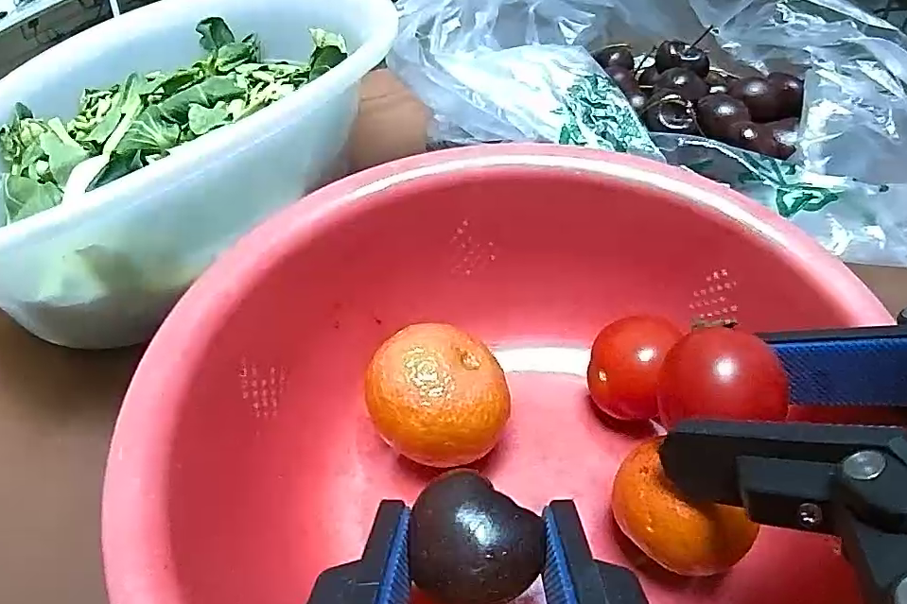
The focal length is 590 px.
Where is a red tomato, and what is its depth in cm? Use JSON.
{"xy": [723, 376], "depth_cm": 11.9}
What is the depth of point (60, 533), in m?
0.151
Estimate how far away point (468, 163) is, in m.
0.169
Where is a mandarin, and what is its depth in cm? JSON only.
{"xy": [437, 393], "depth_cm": 14.6}
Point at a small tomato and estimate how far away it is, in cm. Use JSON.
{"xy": [623, 367], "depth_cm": 16.0}
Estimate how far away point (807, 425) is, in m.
0.094
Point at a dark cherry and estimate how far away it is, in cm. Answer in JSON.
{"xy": [477, 556], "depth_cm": 10.5}
